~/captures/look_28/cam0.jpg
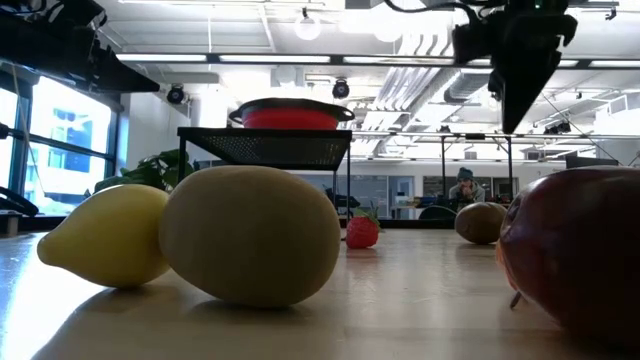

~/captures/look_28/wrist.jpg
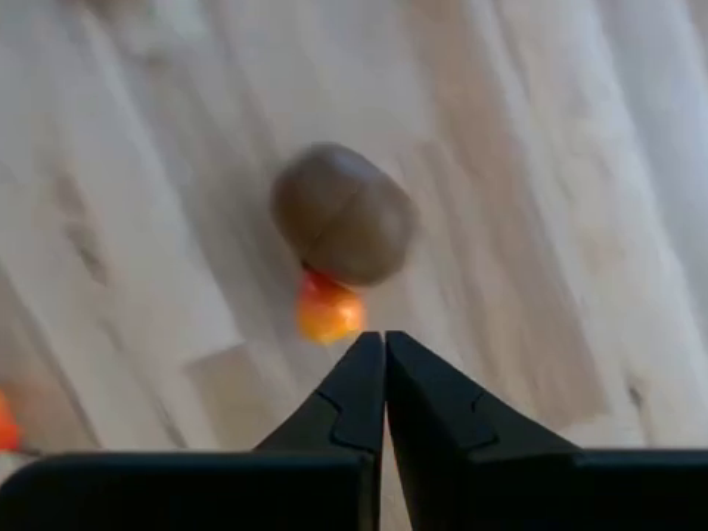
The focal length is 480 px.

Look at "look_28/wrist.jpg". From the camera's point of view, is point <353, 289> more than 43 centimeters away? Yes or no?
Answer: No.
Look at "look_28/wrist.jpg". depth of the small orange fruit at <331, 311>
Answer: 21.3 centimeters.
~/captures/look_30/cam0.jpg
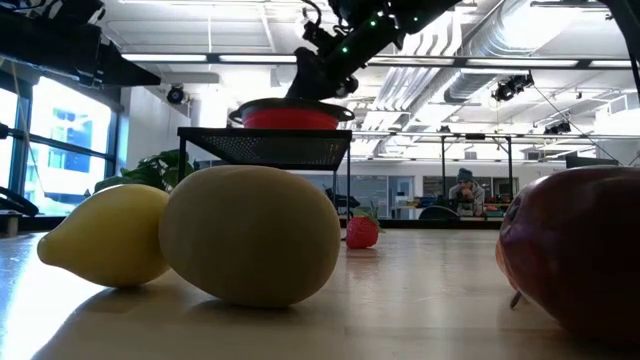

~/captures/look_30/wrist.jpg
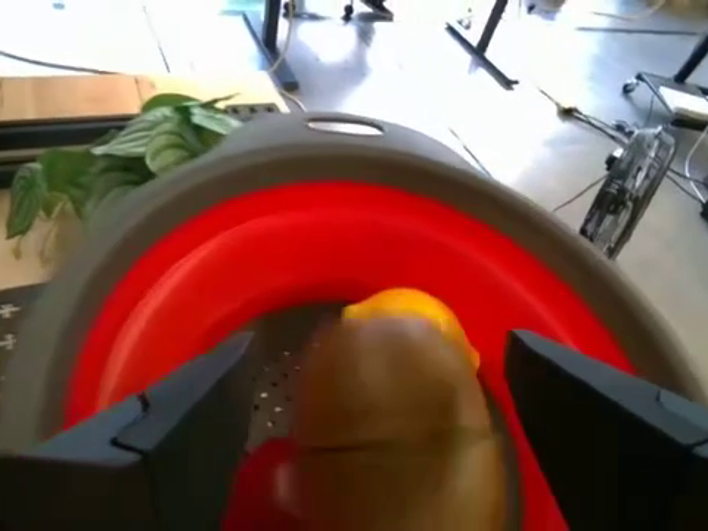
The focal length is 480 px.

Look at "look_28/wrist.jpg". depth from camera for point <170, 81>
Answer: 22.5 centimeters.
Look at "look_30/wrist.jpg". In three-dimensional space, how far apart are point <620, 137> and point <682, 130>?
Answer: 50.0 centimeters.
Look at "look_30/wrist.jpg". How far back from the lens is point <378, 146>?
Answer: 19.4 centimeters.
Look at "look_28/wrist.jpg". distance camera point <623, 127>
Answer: 24.3 centimeters.
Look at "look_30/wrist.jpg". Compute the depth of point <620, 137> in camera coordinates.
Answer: 267.5 centimeters.
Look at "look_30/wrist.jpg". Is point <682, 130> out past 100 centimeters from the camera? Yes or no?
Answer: Yes.
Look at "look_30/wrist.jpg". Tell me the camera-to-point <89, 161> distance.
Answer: 31.7 centimeters.
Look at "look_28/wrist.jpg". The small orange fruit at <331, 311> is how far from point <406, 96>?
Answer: 11.0 centimeters.
